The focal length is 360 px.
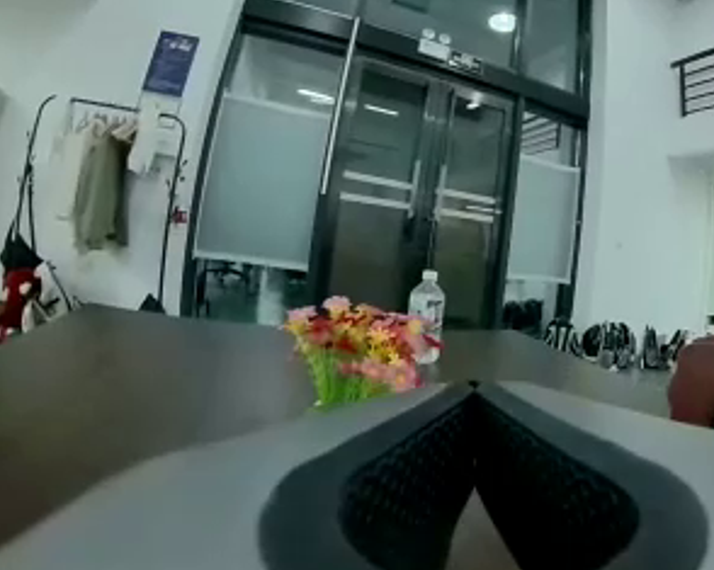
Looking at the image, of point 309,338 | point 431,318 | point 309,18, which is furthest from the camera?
point 309,18

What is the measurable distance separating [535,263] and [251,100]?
9.472 ft

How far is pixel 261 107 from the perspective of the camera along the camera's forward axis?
8.804 feet

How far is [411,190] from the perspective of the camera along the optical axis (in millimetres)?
2946

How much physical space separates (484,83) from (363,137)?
122.9cm

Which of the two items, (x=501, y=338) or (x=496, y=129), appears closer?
(x=501, y=338)

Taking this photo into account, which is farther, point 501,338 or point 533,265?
point 533,265

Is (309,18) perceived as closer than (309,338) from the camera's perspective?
No

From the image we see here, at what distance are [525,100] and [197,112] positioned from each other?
2780 mm

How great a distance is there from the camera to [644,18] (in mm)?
2655

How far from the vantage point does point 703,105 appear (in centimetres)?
256.3

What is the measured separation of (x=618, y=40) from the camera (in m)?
2.66

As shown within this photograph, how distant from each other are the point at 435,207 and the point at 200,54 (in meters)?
2.13

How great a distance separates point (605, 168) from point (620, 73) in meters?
1.14

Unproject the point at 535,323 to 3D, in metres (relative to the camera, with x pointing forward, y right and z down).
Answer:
(3.445, 1.757, 0.451)

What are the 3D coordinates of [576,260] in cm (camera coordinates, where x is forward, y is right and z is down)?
(325.5, 218.1, -17.9)

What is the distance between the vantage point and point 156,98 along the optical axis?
2.25 metres

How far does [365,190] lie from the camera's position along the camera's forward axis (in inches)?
114.19

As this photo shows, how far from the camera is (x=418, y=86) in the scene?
9.158ft

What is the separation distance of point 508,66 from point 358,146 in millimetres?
1739

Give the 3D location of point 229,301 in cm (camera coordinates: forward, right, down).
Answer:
(303.2, -100.6, 14.8)

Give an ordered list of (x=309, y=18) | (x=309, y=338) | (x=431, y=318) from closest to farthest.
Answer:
(x=309, y=338)
(x=431, y=318)
(x=309, y=18)

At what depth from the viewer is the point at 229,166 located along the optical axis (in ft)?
8.95
